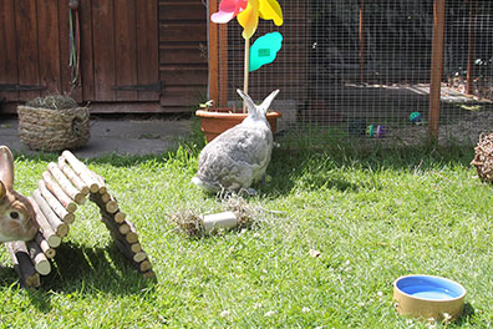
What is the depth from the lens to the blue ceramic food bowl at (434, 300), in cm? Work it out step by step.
Edges: (392, 293), (465, 301)
True size across the view ≈ 31.3 cm
Size in the image = √((465 - 392)² + (301 - 293)²) = 73 px
Focal length ≈ 680 px
Distance from the camera = focal length × true size / size in the image = 680 × 31.3 / 73 = 291.6 cm
